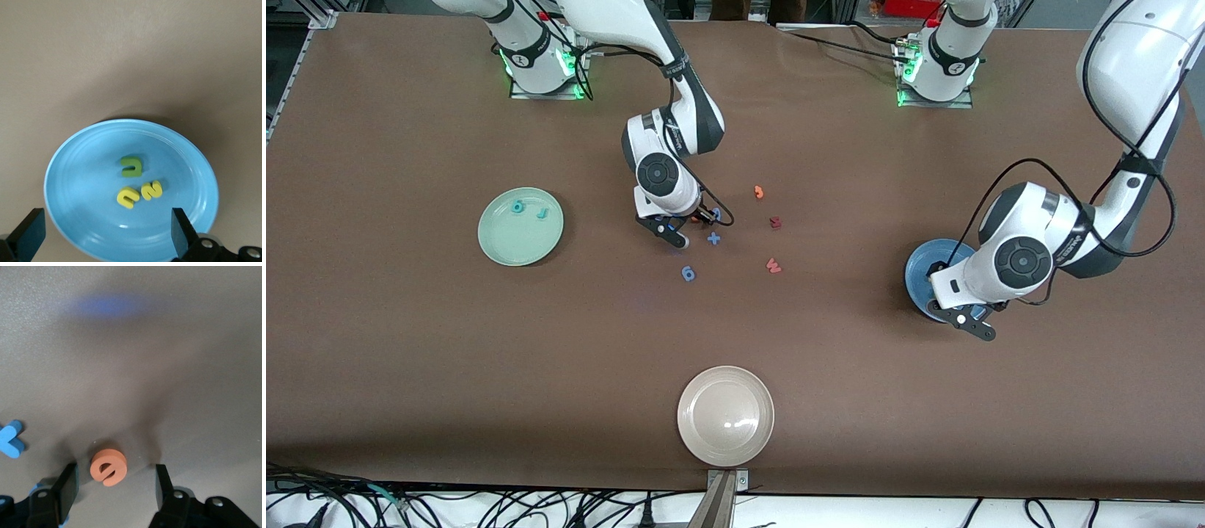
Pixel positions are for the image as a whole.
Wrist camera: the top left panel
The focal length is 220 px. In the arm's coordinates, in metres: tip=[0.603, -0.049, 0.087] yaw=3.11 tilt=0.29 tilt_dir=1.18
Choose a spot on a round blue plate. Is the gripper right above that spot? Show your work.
Round blue plate: at (76, 179)
Where the gripper would land: (121, 159)
Error right in the picture ≈ -0.057 m
Error up in the picture ≈ -0.031 m
Picture right, in the arm's axes = (cos(yaw), sin(yaw)) = (cos(3.11), sin(3.11)) = (-1.000, 0.032)
Picture up, in the arm's axes = (-sin(yaw), cos(yaw)) = (-0.032, -1.000)
Move = error right × picture right + error up × picture up = -0.057 × (-1.000, 0.032) + (-0.031) × (-0.032, -1.000) = (0.058, 0.029) m
Target = tip + move = (0.603, -0.049) + (0.058, 0.029) = (0.661, -0.020) m
Length of the move = √(0.058² + 0.029²) = 0.065 m
Lined up (within 0.02 m)? 0.065 ≥ 0.02, so no
